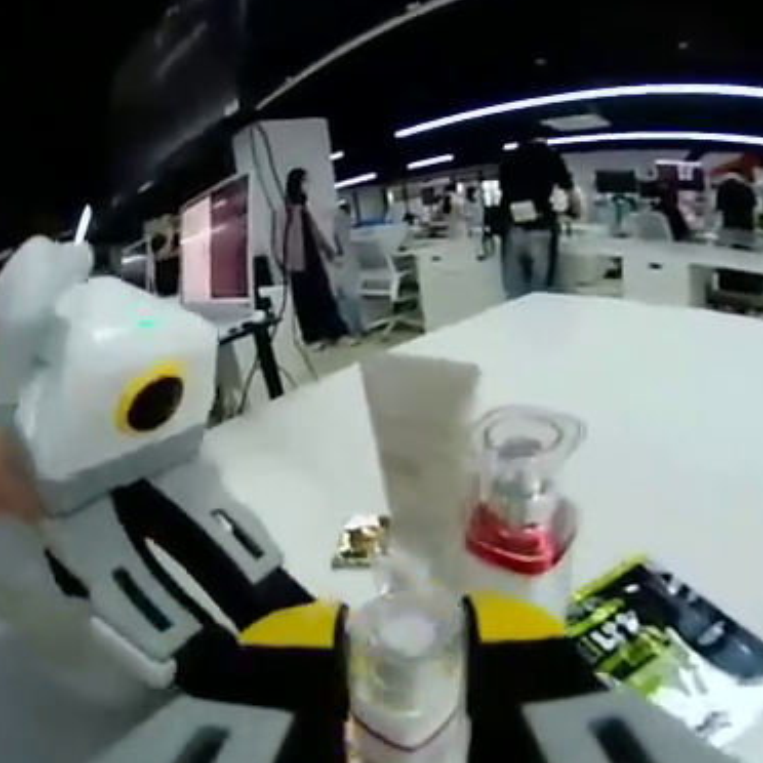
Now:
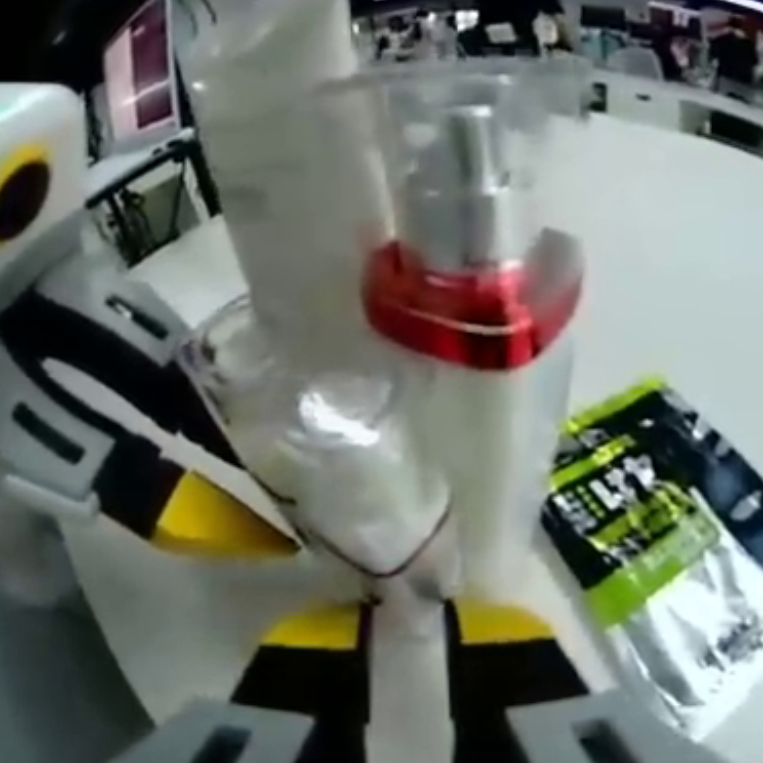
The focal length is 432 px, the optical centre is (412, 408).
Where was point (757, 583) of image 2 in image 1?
[722, 683]
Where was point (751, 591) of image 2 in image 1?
[716, 690]
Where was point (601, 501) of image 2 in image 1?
[600, 645]
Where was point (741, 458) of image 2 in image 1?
[706, 601]
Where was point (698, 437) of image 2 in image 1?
[672, 592]
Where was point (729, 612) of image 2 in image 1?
[701, 705]
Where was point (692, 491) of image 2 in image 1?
[667, 629]
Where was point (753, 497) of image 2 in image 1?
[717, 626]
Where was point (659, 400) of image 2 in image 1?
[642, 570]
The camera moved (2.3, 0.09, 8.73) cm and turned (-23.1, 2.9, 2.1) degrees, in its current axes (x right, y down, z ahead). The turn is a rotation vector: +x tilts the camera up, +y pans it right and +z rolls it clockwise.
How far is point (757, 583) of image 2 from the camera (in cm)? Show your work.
In image 1: (722, 683)
Lens distortion: too large to triangulate
Estimated depth ~ 12.7 cm
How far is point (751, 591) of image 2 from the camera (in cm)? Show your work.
In image 1: (716, 690)
Lens distortion: too large to triangulate
Estimated depth ~ 12.6 cm
